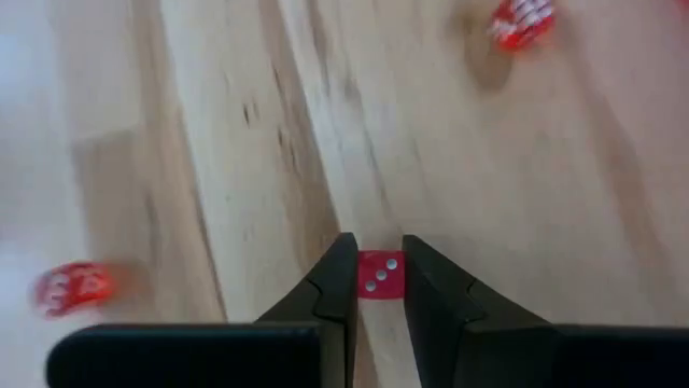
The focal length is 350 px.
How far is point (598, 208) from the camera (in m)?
0.118
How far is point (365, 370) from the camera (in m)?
0.117
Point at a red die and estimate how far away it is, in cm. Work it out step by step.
Location: (75, 285)
Endpoints: (36, 299), (108, 274)
Span in pixels = √((108 − 36)² + (299 − 274)²) = 76 px
True span ≈ 2.6 cm
Distance = focal length × true span / span in pixels = 350 × 2.6 / 76 = 12.0 cm
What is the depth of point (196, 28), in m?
0.138
